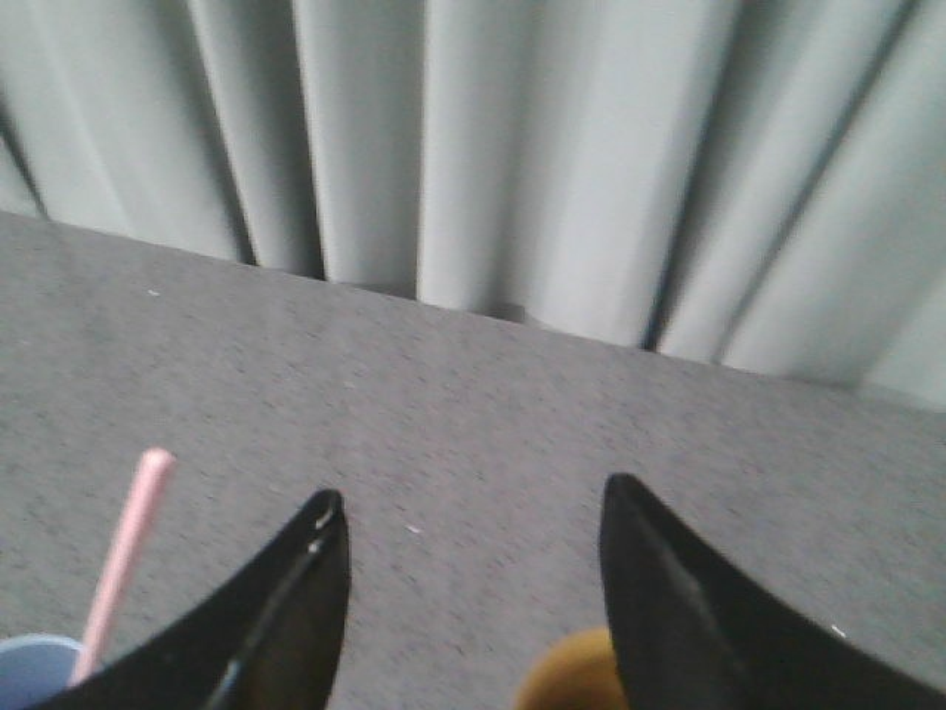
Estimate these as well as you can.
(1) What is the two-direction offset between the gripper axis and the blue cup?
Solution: To face the blue cup head-on, the hand should translate 17.4 cm to the left and 15.0 cm down.
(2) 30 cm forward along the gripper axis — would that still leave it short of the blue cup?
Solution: nope
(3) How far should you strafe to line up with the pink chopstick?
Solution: To line the gripper up with the pink chopstick, it needs to move 10.0 cm to the left.
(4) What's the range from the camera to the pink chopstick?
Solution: The pink chopstick is at a depth of 22.7 cm.
